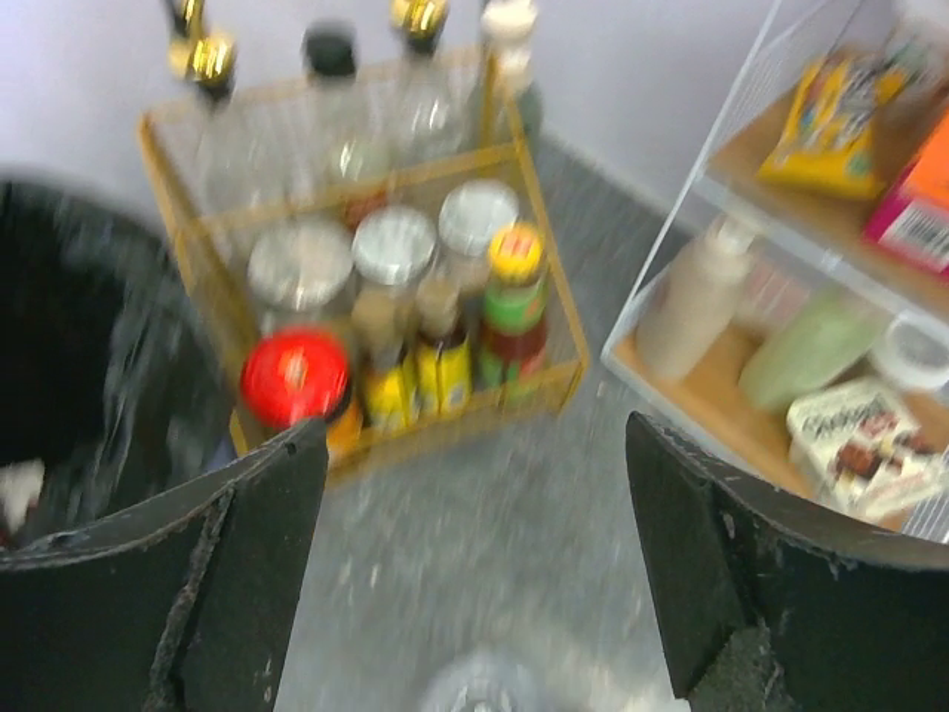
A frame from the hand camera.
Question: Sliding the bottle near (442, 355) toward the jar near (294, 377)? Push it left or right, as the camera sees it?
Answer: Left

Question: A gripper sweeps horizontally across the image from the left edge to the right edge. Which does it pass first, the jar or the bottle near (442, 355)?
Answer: The jar

